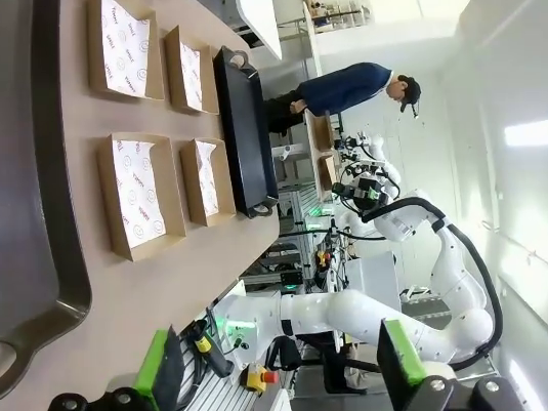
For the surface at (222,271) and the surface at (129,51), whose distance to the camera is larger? The surface at (222,271)
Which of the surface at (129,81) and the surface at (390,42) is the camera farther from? The surface at (390,42)
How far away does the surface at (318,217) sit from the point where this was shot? Around 280.1 cm
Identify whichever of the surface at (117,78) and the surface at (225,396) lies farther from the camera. The surface at (225,396)
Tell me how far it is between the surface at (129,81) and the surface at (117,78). Around 2.9 cm
